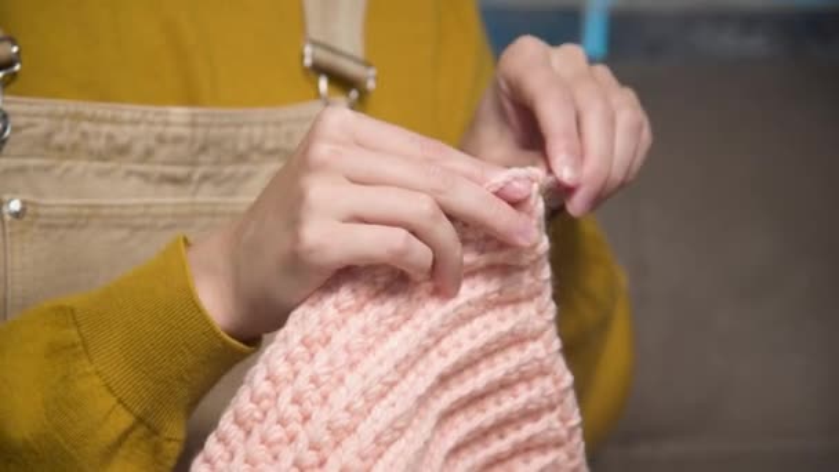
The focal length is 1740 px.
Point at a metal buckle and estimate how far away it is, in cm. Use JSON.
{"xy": [338, 71], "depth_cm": 88.8}
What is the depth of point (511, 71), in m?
0.810
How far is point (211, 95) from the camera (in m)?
0.861
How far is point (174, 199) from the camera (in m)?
0.848
